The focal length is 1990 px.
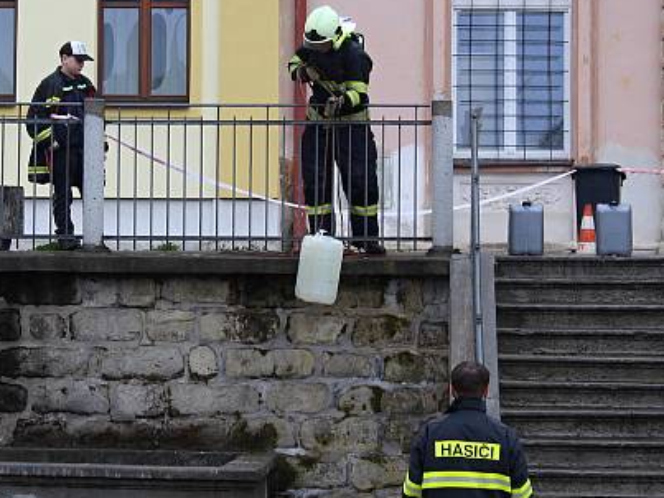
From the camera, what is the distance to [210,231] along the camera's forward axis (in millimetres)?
15401

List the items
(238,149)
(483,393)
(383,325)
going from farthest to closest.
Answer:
(238,149) > (383,325) > (483,393)

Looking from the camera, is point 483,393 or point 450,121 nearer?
point 483,393

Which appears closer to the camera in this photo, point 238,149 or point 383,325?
point 383,325

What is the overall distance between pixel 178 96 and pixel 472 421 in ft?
35.0

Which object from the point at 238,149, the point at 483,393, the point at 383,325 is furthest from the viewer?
the point at 238,149

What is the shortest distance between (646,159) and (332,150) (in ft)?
19.0

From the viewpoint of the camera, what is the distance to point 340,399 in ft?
45.9

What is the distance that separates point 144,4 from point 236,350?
6940 millimetres

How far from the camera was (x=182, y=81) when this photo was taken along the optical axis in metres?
20.0

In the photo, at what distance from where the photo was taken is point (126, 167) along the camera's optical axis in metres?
17.8

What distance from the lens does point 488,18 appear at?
2000 cm

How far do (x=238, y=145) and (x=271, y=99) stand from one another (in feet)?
6.48

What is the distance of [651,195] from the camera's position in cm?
1964

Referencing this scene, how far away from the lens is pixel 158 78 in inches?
788

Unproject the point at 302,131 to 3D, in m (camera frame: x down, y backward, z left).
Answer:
(-0.90, -15.11, 0.23)

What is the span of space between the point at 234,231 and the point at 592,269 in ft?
8.82

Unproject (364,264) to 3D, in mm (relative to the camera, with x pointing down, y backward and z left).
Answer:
(109, -13950, -230)

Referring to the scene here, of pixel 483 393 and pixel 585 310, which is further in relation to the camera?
pixel 585 310

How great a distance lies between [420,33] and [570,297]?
5.73 meters

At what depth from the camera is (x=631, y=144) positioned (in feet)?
64.7

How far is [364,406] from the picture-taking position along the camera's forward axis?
45.9 feet

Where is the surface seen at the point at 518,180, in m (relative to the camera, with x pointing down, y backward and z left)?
(-0.67, -19.70, -1.83)
